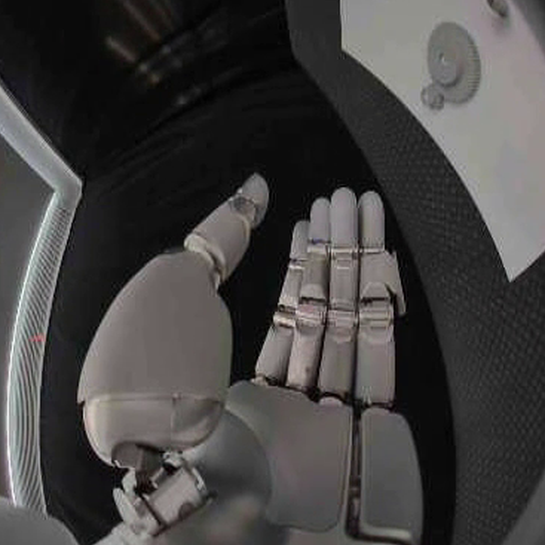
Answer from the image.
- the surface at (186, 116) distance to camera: 1.085 metres
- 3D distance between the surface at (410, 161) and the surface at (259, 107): 0.950 metres
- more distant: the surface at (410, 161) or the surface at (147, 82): the surface at (147, 82)
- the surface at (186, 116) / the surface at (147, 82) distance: 0.336 metres
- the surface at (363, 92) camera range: 0.273 metres
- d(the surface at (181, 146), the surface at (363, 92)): 1.032 metres
